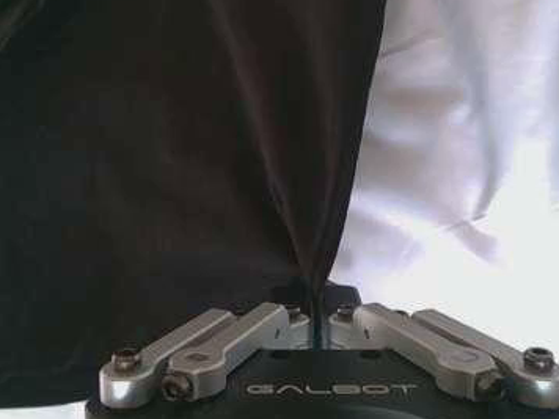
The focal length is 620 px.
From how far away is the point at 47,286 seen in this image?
0.375m

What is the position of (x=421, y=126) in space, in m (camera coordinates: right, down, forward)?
(0.063, -0.037, 0.271)

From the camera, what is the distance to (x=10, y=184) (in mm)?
412

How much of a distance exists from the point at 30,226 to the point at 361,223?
0.745ft

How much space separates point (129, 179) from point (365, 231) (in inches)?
5.80

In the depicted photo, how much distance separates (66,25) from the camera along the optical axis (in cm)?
42.6

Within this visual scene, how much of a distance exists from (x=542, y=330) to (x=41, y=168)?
0.309 m

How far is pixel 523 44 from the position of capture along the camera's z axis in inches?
10.07

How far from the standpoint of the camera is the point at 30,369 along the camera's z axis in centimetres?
36.4

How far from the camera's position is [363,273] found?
277 millimetres

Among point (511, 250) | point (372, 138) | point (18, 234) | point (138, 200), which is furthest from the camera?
point (18, 234)

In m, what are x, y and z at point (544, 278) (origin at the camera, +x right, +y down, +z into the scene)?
(0.106, 0.027, 0.249)

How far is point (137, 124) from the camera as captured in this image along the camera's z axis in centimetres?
35.9

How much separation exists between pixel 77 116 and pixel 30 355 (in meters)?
0.148

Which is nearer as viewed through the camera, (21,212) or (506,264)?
(506,264)

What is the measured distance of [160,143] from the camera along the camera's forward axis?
345mm

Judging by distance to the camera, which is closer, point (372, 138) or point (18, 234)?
point (372, 138)

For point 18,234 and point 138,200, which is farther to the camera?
point 18,234

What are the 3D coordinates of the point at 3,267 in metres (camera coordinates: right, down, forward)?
(-0.176, 0.037, 0.397)

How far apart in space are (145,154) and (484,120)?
0.614 feet

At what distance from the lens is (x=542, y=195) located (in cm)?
24.7

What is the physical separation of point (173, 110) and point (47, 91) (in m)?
0.121

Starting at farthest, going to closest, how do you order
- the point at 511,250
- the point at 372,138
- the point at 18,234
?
the point at 18,234, the point at 372,138, the point at 511,250
